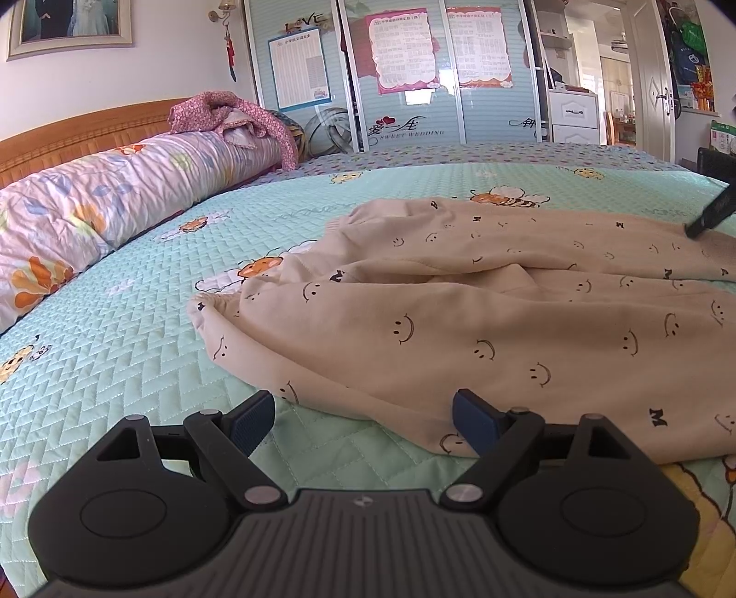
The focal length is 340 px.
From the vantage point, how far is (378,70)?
6.227 ft

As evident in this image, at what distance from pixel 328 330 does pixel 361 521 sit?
0.440ft

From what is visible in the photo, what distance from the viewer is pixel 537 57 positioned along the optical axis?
5.225ft

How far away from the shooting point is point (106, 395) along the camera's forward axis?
0.189 m

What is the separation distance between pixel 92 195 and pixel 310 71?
2.047m

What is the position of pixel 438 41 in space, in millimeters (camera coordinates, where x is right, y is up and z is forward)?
(499, 1796, 1702)

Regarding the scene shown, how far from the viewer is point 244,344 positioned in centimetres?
18.0

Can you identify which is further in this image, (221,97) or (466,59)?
(466,59)

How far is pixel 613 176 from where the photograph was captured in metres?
0.571

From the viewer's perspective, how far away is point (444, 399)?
0.144 meters

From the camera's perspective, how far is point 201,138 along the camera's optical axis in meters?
0.897

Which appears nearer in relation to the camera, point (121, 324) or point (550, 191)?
point (121, 324)

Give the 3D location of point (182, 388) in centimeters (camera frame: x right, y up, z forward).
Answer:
(-11.2, -4.7, 18.9)

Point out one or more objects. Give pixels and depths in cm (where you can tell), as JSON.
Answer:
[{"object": "wooden headboard", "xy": [69, 134]}, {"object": "sliding wardrobe doors", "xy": [414, 92], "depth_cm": 194.0}, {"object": "rolled floral duvet", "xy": [115, 193], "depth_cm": 60.9}, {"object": "mint-green quilted bedspread", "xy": [115, 350], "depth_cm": 24.4}]

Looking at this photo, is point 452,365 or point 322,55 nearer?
point 452,365

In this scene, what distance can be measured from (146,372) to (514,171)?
0.737 metres

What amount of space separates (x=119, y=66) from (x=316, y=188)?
1.399m

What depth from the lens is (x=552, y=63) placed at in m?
1.794
